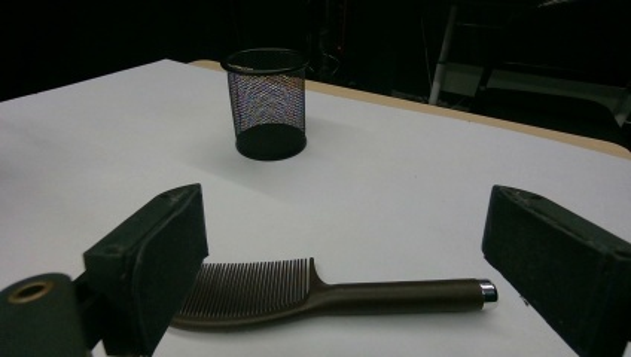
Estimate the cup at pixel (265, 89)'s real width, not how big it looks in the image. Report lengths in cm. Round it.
Probably around 7 cm.

